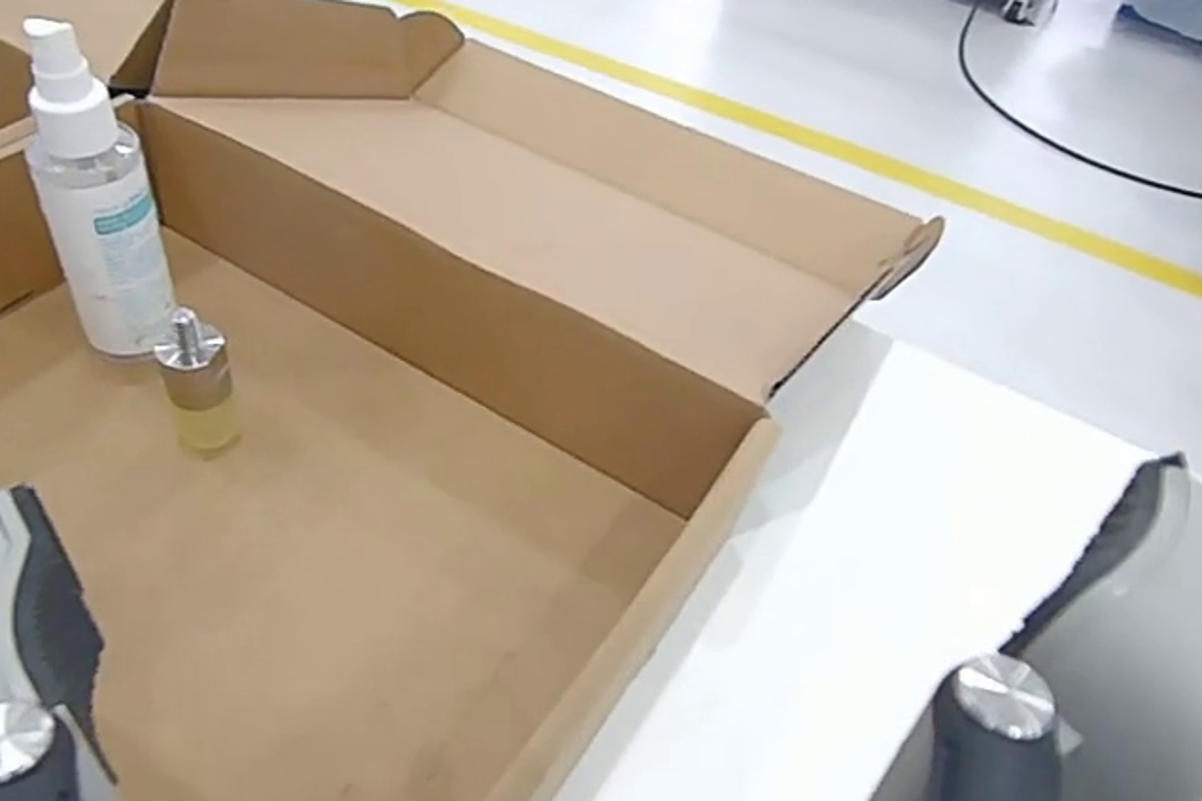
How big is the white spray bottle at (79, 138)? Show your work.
True span ≈ 13.7 cm
Endpoints: (45, 20), (143, 355)
Span in pixels = √((143 − 45)² + (355 − 20)²) = 349 px
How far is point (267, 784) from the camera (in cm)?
27.5
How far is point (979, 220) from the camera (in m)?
1.75
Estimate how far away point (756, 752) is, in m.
0.31
